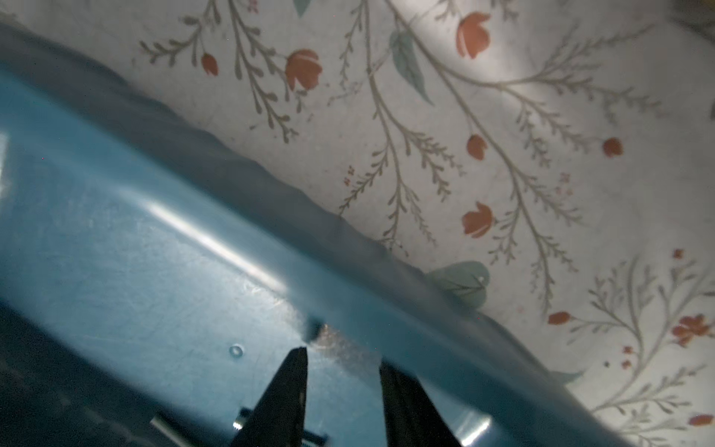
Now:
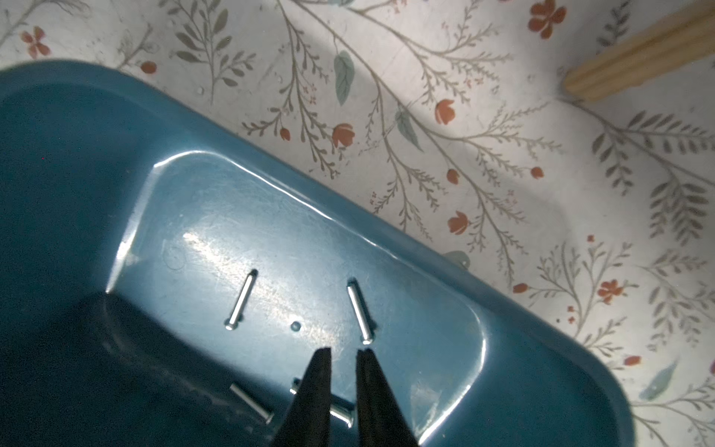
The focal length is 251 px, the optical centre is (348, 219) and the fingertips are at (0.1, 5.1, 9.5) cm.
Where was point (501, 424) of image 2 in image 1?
out of view
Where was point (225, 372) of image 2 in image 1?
[144, 401]
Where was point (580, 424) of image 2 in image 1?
out of view
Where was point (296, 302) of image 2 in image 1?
[235, 322]
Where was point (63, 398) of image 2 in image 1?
out of view
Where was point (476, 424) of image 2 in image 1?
out of view
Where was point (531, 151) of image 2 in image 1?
[609, 111]
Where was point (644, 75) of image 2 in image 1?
out of view
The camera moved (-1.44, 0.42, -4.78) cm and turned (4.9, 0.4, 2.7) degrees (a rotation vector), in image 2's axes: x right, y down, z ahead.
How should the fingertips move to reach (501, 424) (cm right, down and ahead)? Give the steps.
In image 1: out of view, so can't triangulate
Depth ≈ 13.2 cm
Right of the camera ≈ 8.1 cm
Down from the camera ≈ 10.1 cm
From the fingertips = (right, down, depth) - fingertips = (8.1, 10.1, 13.2) - (0.1, 5.1, 9.5) = (8.0, 5.0, 3.7) cm
Is that point where the fingertips would close? no
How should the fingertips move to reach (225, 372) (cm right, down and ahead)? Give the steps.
In image 1: (144, 401)
Lens distortion: small
Without the rotation = (144, 401) rotated by (-4.9, -0.4, -2.7) degrees = (136, 448)
Shift in x = 136 - 225 = -89 px
Pixels from centre = 136 - 348 = -212 px
Depth = (focal length × move right - pixels from centre × move ahead) / shift = (251 × (-1.44) - (-212) × (-4.78)) / (-89) = (-361.44 - 1013.36) / (-89) = -1374.8 / (-89) = 15.4 cm
Right of the camera ≈ -7.5 cm
Down from the camera ≈ 8.8 cm
From the fingertips = (right, down, depth) - fingertips = (-7.5, 8.8, 15.4) - (0.1, 5.1, 9.5) = (-7.6, 3.7, 5.9) cm
Is that point where the fingertips would close? no
